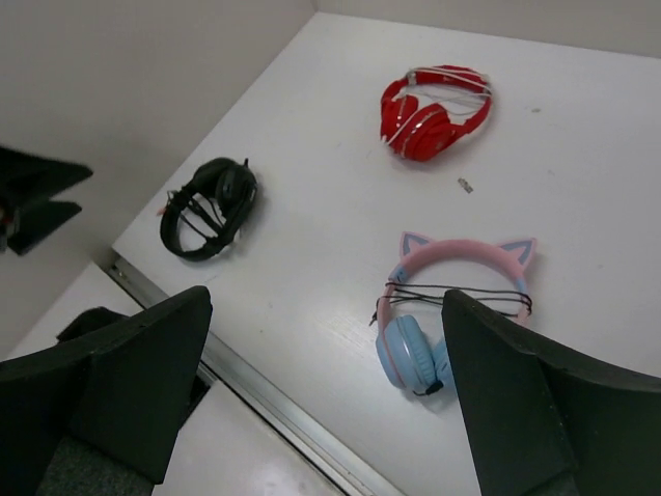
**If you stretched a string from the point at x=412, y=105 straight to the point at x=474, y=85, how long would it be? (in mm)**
128 mm

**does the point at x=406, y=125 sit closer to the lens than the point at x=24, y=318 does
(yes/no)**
yes

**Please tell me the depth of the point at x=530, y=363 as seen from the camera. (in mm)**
80 mm

